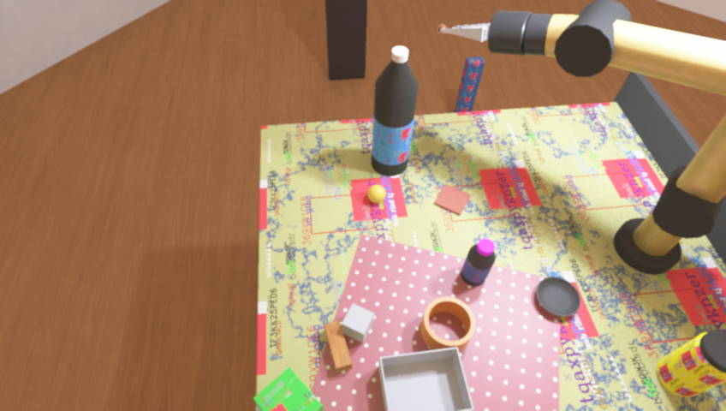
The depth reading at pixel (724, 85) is 66.8 cm.
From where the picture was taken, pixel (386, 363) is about 80.9 cm away.
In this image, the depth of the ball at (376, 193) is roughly 101.3 cm.
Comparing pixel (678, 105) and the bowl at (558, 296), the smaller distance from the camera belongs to the bowl at (558, 296).
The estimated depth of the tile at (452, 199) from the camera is 104.3 cm.
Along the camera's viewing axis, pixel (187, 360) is 156.0 cm out.
